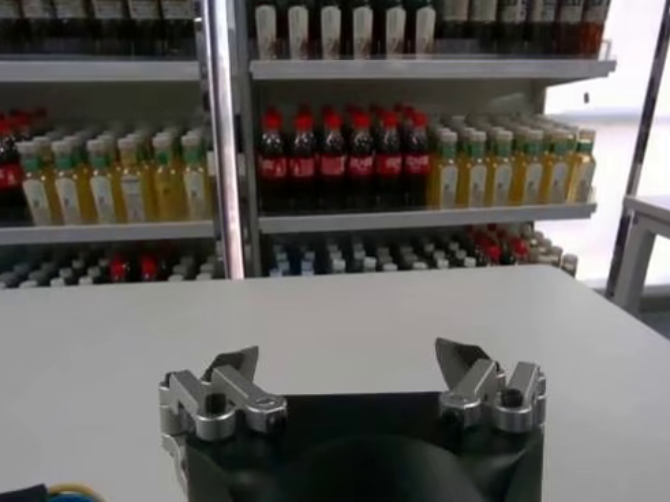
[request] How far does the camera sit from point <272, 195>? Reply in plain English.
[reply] 1104 mm, roughly.
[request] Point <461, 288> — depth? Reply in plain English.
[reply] I'd say 560 mm.
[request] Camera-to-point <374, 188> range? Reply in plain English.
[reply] Somewhere near 1131 mm.
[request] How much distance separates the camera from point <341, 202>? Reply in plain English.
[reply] Somewhere near 1132 mm.
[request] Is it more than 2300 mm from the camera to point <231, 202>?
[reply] No.
